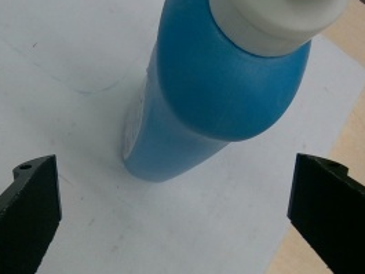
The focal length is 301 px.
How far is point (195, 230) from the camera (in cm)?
24.9
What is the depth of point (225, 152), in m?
0.264
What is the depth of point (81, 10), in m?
0.264
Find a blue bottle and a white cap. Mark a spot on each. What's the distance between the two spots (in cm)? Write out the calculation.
Blue bottle: pixel (210, 91), depth ~ 9.2 cm
White cap: pixel (278, 16), depth ~ 7.1 cm
Gap across the image ~ 1.8 cm
Depth gap = 9.2 - 7.1 = 2.1 cm
Straight-line distance = sqrt(gap across the image**2 + depth gap**2) = sqrt(1.8**2 + 2.1**2) = 2.8 cm
